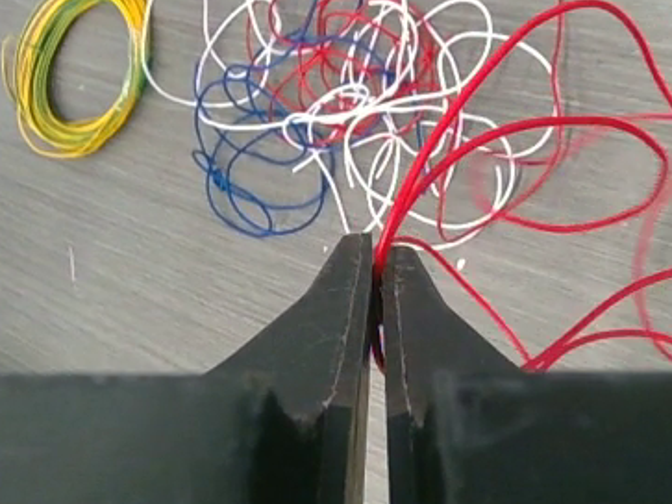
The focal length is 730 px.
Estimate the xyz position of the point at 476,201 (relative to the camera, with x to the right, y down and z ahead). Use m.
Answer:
(0.071, -0.026, 0.360)

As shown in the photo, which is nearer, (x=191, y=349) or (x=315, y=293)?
(x=315, y=293)

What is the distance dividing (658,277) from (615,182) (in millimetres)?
47

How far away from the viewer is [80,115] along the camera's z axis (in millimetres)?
514

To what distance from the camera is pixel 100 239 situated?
49.3 cm

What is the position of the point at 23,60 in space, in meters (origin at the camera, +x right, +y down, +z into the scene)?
(-0.226, -0.139, 0.528)

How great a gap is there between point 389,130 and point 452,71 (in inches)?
1.84

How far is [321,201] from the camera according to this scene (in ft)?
1.325

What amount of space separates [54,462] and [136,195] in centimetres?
46.4

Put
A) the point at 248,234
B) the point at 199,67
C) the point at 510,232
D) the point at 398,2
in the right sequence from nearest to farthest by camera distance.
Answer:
the point at 510,232, the point at 398,2, the point at 248,234, the point at 199,67

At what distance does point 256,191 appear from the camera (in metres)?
0.431

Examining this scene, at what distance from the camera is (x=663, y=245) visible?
313mm

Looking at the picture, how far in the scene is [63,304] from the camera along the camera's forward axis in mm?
505

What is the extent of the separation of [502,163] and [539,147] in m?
0.020

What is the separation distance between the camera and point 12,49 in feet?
1.841

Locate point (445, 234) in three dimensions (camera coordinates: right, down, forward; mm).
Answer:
(56, -9, 368)

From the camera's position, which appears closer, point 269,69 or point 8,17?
point 269,69

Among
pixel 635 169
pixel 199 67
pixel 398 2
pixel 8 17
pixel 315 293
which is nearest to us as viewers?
pixel 315 293

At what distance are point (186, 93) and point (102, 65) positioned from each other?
0.277ft

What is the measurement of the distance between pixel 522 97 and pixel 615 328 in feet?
0.392

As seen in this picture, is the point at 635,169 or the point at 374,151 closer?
the point at 635,169

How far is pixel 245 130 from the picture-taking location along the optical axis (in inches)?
17.29

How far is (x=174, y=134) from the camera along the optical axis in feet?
1.534
